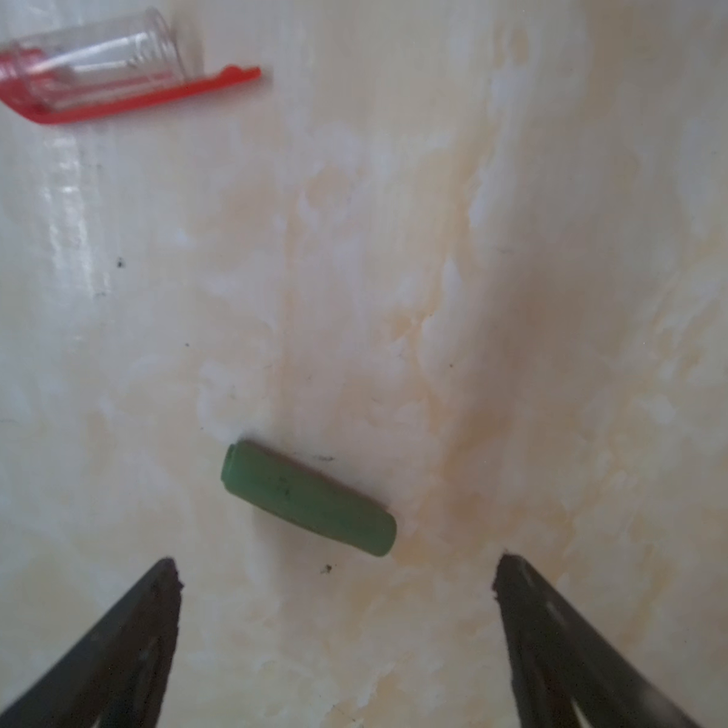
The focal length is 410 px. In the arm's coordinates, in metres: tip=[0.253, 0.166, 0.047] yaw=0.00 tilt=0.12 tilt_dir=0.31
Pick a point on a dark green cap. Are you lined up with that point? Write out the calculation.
Dark green cap: at (309, 498)
Going straight down, the gripper lands at: (323, 487)
Offset right in the picture ≈ -0.004 m
Offset up in the picture ≈ -0.002 m
Picture right, in the arm's axes = (cos(yaw), sin(yaw)) = (cos(0.00), sin(0.00)) = (1.000, 0.000)
Picture up, in the arm's axes = (-sin(yaw), cos(yaw)) = (0.000, 1.000)
Move = offset right · picture right + offset up · picture up = -0.004 · (1.000, 0.000) + (-0.002) · (0.000, 1.000) = (-0.004, -0.002) m
Target = tip + move = (0.253, 0.166) + (-0.004, -0.002) = (0.249, 0.164) m
Length of the move = √((-0.004)² + (-0.002)²) = 0.004 m
Lined up (within 0.02 m)? 0.004 < 0.02, so yes
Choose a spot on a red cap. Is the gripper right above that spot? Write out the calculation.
Red cap: at (103, 68)
Going straight down, the gripper lands at: (323, 487)
Offset right in the picture ≈ -0.043 m
Offset up in the picture ≈ 0.098 m
Picture right, in the arm's axes = (cos(yaw), sin(yaw)) = (cos(0.00), sin(0.00)) = (1.000, 0.000)
Picture up, in the arm's axes = (-sin(yaw), cos(yaw)) = (0.000, 1.000)
Move = offset right · picture right + offset up · picture up = -0.043 · (1.000, 0.000) + 0.098 · (0.000, 1.000) = (-0.043, 0.098) m
Target = tip + move = (0.253, 0.166) + (-0.043, 0.098) = (0.210, 0.264) m
Length of the move = √((-0.043)² + 0.098²) = 0.107 m
Lined up (within 0.02 m)? 0.107 ≥ 0.02, so no
